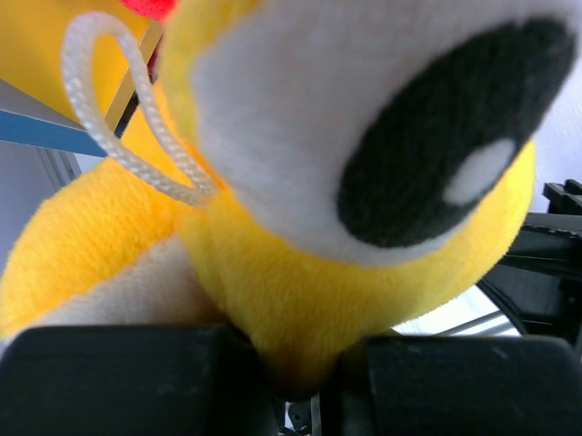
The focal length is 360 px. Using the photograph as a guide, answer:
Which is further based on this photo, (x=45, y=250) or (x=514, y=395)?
(x=45, y=250)

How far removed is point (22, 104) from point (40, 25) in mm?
54

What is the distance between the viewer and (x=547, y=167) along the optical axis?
40.2 cm

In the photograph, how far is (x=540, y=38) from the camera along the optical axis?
0.151ft

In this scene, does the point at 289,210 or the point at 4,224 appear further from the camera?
the point at 4,224

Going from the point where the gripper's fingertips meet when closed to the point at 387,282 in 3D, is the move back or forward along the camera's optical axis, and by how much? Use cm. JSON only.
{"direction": "back", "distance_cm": 8.5}

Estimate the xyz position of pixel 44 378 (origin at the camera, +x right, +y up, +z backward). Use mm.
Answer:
(-23, -14, -32)

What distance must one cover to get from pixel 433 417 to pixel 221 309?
0.043 metres

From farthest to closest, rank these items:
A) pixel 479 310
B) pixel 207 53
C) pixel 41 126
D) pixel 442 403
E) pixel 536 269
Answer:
pixel 479 310 → pixel 536 269 → pixel 41 126 → pixel 207 53 → pixel 442 403

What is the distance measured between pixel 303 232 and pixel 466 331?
3.3cm

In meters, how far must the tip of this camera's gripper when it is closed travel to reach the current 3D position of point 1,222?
0.447

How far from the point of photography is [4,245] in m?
0.413

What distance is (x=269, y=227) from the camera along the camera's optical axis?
6.3 cm

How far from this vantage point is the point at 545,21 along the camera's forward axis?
4.6cm

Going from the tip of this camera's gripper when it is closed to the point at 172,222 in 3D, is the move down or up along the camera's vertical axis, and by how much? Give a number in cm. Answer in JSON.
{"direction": "up", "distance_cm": 1.8}

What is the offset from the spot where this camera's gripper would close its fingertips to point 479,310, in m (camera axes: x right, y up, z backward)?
(0.218, -0.090, -0.269)

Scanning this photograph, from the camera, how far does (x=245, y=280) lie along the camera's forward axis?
0.206ft

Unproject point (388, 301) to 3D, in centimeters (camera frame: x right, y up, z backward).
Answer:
(1.7, -1.5, -6.4)

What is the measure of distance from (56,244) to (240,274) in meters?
0.036

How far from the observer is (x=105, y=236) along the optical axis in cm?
6.7

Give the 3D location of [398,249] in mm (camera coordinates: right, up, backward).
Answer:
(18, -5, -62)

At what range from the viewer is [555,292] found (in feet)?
0.584

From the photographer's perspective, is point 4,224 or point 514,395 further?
point 4,224

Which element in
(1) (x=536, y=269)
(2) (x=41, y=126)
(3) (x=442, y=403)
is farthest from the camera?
(1) (x=536, y=269)

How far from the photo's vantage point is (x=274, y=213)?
6.1 cm

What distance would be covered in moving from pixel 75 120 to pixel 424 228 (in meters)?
0.179

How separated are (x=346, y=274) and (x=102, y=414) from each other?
0.042 metres
